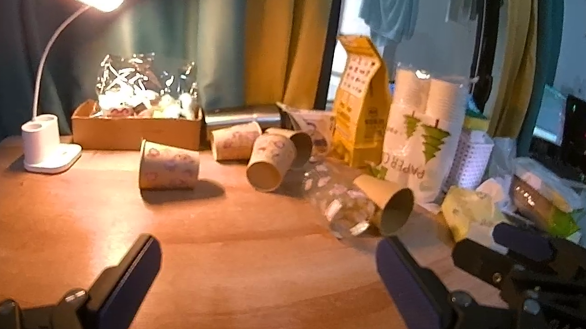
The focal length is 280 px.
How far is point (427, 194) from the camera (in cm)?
42.3
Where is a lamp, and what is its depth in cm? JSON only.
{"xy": [45, 154], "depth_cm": 36.9}
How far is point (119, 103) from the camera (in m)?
0.451
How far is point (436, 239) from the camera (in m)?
0.344
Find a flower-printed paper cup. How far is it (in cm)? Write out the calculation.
Location: (167, 167)
Edges: (167, 188), (171, 146)
Size in pixels = √((171 − 167)² + (188 − 146)²) = 42 px
True size ≈ 5.8 cm
Distance = focal length × true size / size in pixels = 280 × 5.8 / 42 = 38.7 cm
